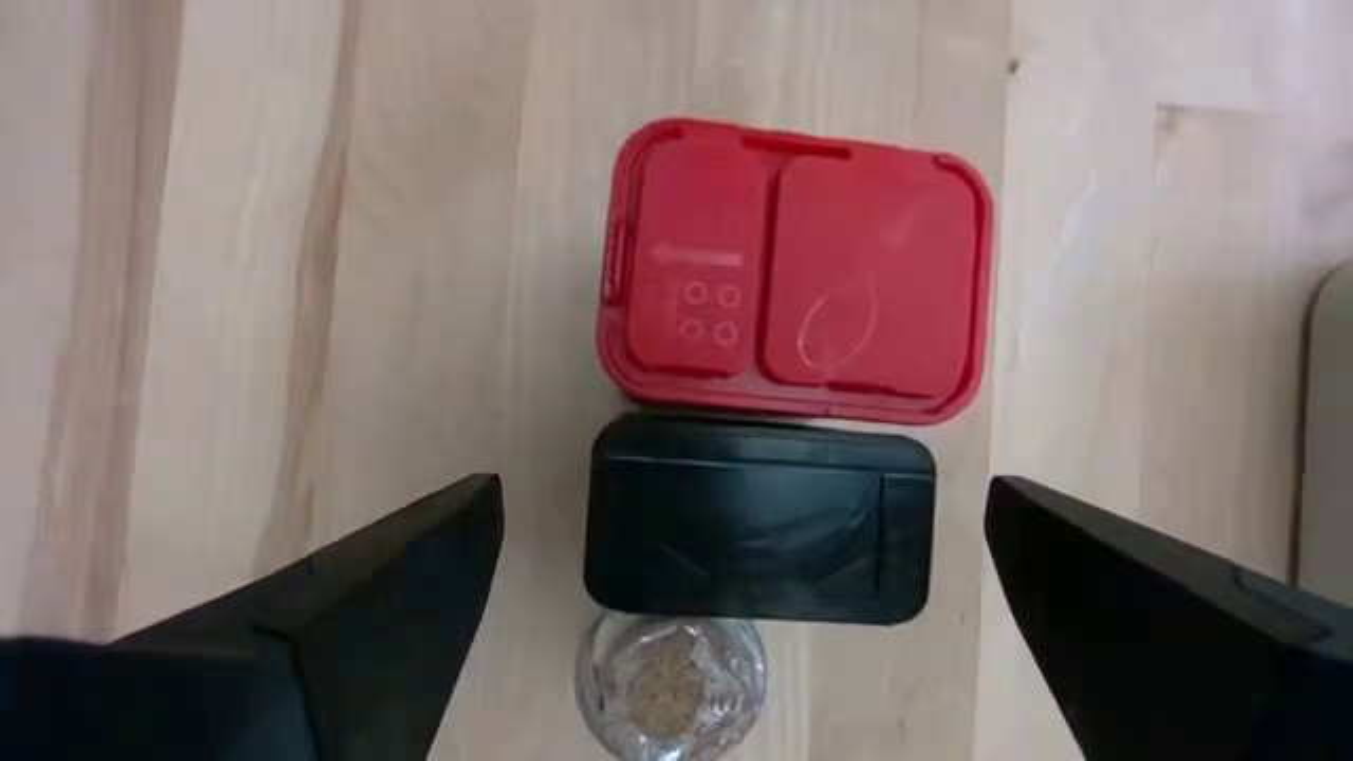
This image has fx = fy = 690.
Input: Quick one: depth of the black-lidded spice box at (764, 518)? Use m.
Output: 0.110 m
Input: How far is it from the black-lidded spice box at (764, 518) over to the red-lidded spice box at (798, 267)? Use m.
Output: 0.041 m
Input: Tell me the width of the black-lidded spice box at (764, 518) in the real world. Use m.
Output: 0.031 m
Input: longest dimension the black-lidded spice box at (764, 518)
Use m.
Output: 0.056 m
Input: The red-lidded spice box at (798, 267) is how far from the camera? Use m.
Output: 0.113 m
